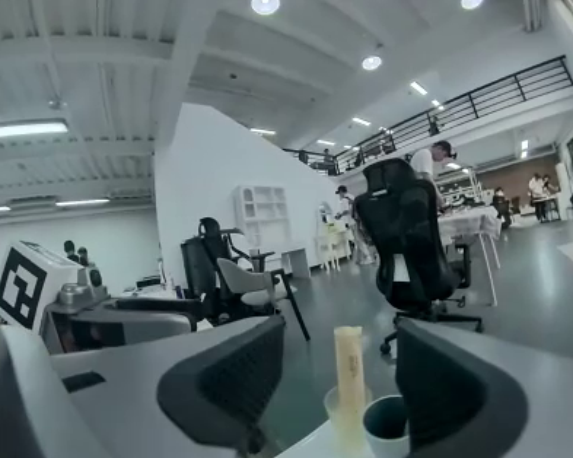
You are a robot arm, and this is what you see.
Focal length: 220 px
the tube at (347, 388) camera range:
1 ft
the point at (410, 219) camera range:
3 ft
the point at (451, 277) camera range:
3 ft
